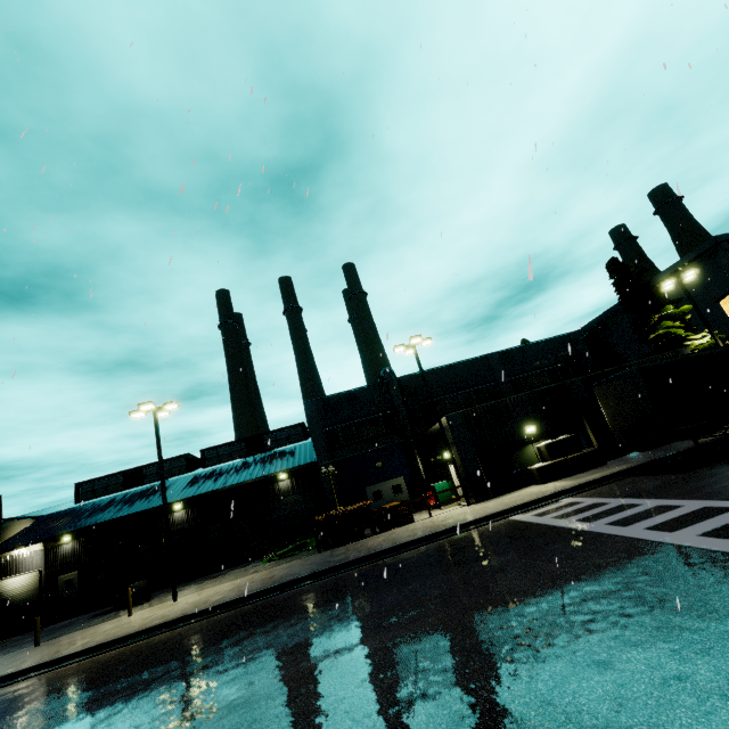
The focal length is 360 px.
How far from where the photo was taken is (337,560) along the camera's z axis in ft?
50.3

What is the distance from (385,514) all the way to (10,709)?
51.3 ft

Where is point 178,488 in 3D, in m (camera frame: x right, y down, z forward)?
(-15.57, 10.33, 30.47)

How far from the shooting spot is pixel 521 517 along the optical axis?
14297 mm

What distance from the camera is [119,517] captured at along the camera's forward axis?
2675 cm

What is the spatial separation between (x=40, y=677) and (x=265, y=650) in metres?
10.1

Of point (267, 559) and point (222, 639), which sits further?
point (267, 559)

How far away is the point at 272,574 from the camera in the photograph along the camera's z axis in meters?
16.8

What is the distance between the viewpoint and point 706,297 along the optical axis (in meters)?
39.7

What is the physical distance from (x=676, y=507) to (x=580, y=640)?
7.04 metres

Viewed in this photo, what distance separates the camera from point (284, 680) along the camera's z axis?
21.8 feet

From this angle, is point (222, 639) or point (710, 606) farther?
point (222, 639)

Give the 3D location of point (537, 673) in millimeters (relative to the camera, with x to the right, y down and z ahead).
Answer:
(2228, 3994, 4707)

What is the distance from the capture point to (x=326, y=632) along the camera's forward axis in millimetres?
8359

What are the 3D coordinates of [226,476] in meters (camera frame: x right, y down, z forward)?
(-11.56, 9.37, 30.45)

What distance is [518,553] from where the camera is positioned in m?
9.94

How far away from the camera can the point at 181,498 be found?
2769 cm

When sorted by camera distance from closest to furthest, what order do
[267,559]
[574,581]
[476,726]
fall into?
[476,726]
[574,581]
[267,559]

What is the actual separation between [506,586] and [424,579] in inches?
114

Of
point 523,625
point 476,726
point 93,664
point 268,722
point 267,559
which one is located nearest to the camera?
point 476,726

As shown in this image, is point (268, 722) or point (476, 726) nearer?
point (476, 726)

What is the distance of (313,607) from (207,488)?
2116 centimetres

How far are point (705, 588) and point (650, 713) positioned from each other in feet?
9.84
